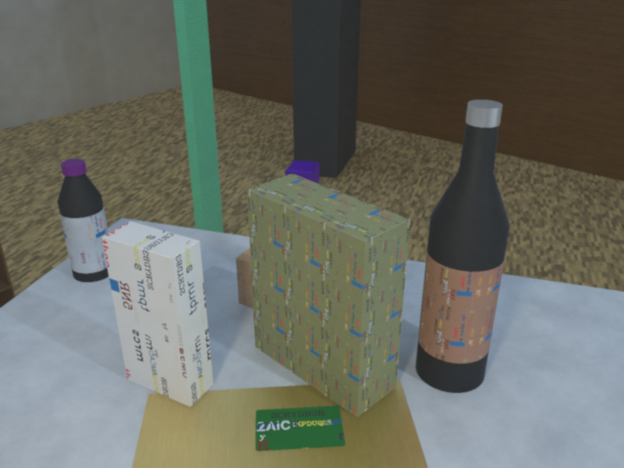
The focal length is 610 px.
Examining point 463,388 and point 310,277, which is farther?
point 463,388

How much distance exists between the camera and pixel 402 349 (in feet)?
2.333

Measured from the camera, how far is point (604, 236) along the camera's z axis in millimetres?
2436

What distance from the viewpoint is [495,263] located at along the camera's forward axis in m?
0.579

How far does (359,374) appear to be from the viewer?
587 millimetres

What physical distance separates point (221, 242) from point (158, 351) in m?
0.351

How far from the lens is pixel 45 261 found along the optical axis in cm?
225.7

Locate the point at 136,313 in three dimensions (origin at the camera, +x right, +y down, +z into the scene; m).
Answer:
(-0.175, 0.079, 0.604)

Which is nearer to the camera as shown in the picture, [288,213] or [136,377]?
[288,213]

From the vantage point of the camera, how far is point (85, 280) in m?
0.840

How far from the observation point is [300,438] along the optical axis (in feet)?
1.924

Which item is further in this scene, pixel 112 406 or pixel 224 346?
pixel 224 346

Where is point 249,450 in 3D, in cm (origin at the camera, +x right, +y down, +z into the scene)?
(-5.9, 20.5, 57.5)

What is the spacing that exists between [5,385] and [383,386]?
405 mm

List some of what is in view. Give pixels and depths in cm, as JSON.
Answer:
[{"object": "bottle", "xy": [83, 222], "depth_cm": 80.1}, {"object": "box", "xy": [327, 288], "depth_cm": 57.7}, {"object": "card", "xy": [299, 428], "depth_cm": 59.8}]

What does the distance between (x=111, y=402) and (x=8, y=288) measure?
1.072m

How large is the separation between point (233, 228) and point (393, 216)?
198.1cm

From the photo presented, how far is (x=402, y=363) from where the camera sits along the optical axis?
0.687m
